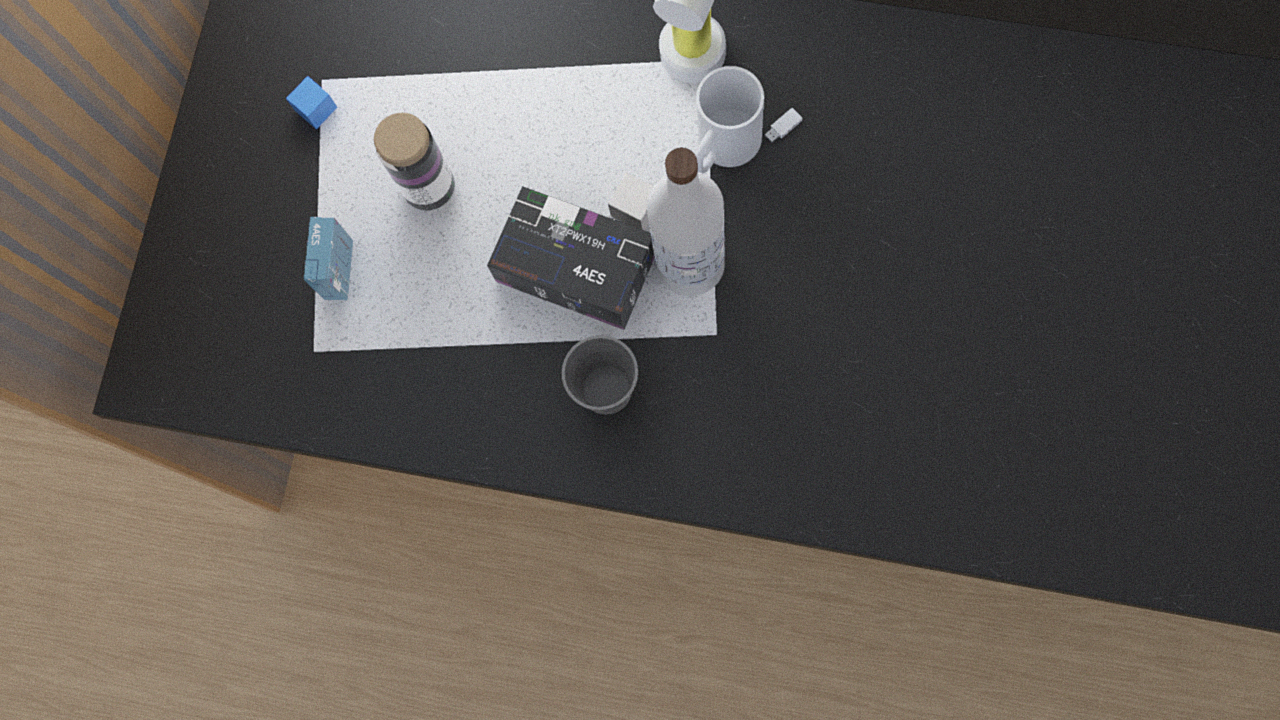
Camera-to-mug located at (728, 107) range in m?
around 1.59 m
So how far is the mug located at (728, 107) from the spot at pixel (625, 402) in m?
around 0.37 m
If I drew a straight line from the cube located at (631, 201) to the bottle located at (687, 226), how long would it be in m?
around 0.20 m
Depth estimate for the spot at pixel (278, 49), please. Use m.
around 1.66 m
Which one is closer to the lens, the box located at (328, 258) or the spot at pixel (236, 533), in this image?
the box located at (328, 258)
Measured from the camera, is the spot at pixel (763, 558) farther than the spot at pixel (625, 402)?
yes
